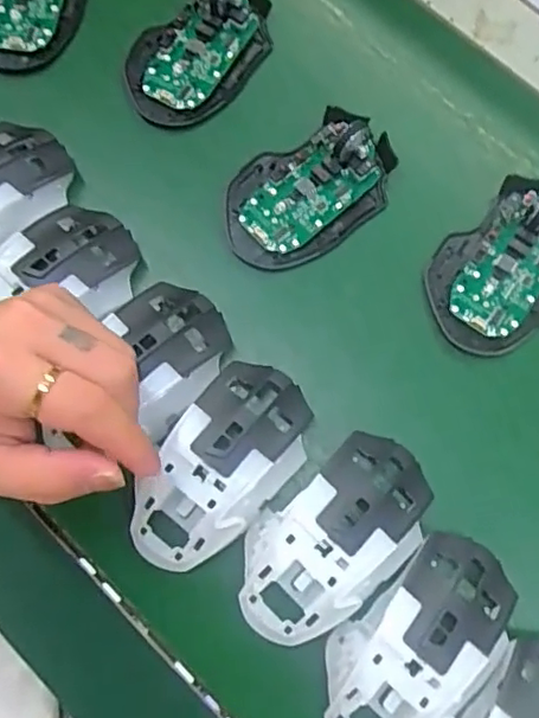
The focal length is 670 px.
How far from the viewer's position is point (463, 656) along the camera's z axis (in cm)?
32.8

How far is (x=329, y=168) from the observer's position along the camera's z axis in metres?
0.405

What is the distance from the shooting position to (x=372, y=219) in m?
0.408

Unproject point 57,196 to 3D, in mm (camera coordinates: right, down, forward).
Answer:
(-125, -97, 396)

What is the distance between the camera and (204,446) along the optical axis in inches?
13.66

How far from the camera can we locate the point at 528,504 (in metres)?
0.373

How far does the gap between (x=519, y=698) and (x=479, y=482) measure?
0.103 meters

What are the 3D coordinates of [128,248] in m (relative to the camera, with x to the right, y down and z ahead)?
(-0.083, -0.066, 0.394)

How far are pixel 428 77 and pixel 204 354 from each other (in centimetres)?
23.8

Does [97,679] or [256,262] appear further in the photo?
[256,262]

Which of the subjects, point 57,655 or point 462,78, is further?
point 462,78

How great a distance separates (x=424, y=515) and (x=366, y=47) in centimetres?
29.8

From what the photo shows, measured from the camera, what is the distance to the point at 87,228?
391 millimetres

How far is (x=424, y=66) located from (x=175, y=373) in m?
0.262

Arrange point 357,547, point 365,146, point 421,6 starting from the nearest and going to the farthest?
point 357,547 < point 365,146 < point 421,6

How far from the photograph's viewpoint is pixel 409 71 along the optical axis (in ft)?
1.400

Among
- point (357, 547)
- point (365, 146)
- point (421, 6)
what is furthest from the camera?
point (421, 6)

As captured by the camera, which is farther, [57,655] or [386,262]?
[386,262]

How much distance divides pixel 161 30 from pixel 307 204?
0.516 ft

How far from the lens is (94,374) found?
28.9cm

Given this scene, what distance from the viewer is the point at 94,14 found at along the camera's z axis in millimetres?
448

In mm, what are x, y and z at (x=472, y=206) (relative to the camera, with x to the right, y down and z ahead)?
(127, -96, 409)

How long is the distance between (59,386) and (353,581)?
0.171 m
